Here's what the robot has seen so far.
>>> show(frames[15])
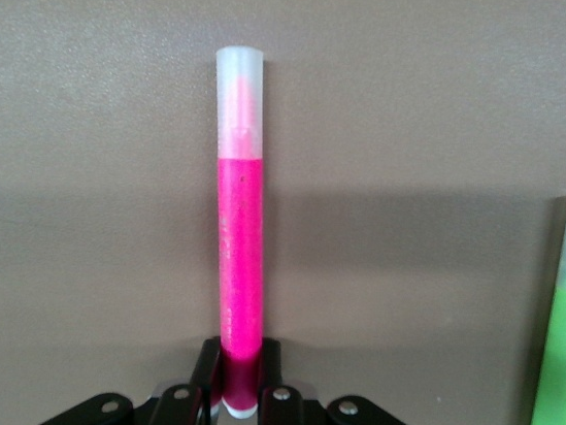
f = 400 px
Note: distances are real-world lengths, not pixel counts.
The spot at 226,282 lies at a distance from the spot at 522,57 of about 0.128 m.
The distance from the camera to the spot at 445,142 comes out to 0.145 m.
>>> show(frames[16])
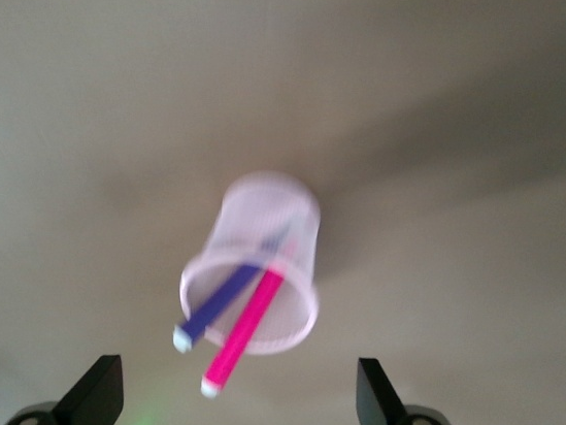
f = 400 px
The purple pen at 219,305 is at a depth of 0.272 m.
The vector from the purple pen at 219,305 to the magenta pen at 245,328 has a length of 0.026 m.
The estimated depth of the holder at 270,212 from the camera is 0.296 m.
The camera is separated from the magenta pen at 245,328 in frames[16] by 0.277 m.
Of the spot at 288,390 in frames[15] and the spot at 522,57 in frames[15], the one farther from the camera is the spot at 522,57 in frames[15].
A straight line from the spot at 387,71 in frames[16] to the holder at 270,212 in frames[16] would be 0.124 m long.
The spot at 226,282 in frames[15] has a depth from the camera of 0.137 m.
